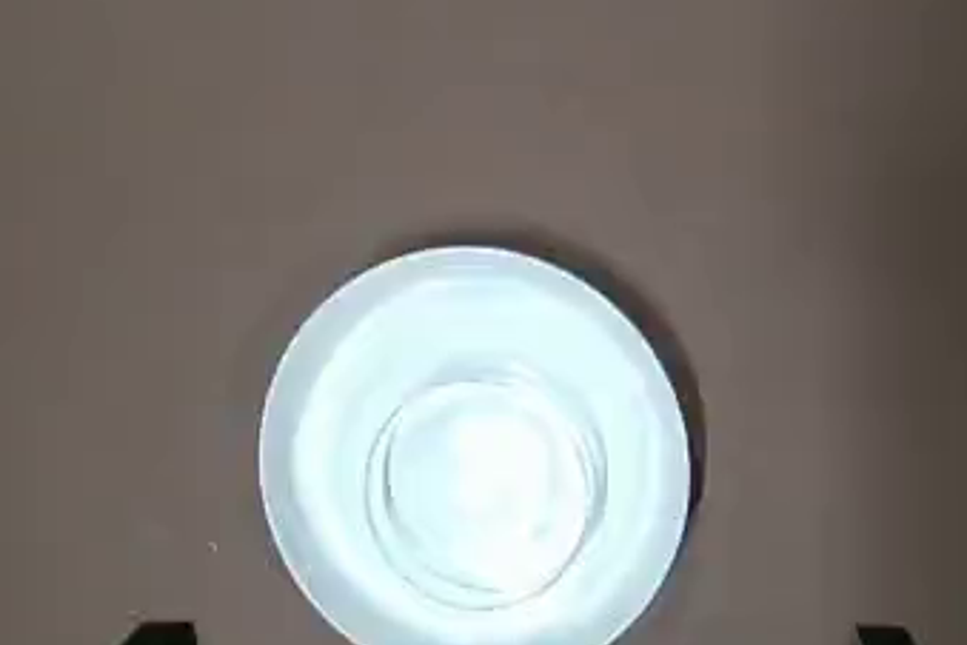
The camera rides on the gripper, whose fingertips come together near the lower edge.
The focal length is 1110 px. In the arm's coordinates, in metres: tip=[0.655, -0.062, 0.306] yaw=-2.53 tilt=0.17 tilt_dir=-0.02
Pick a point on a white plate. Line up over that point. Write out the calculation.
White plate: at (474, 426)
Going straight down, the gripper lands at: (686, 386)
Error right in the image ≈ -0.089 m
Error up in the image ≈ -0.018 m
Image right, in the arm's axes = (cos(yaw), sin(yaw)) = (cos(-2.53), sin(-2.53)) = (-0.819, -0.574)
Image up, in the arm's axes = (-sin(yaw), cos(yaw)) = (0.574, -0.819)
Move = error right * image right + error up * image up = -0.089 * (-0.819, -0.574) + (-0.018) * (0.574, -0.819) = (0.063, 0.066) m
New position = tip + move = (0.655, -0.062) + (0.063, 0.066) = (0.718, 0.004) m
Length of the move = sqrt(0.063^2 + 0.066^2) = 0.091 m
Lined up to begin with (within 0.02 m)? 0.091 >= 0.02, so no
